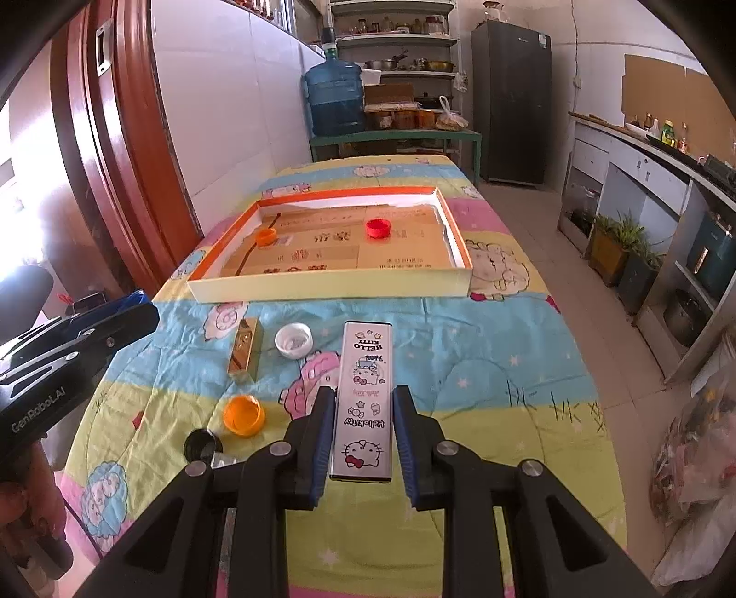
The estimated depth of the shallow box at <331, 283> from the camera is 26 centimetres.
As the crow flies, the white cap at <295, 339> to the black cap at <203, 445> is 12 centimetres.
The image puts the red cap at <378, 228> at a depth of 35 centimetres.
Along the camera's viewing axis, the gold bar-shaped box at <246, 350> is 22 centimetres out.
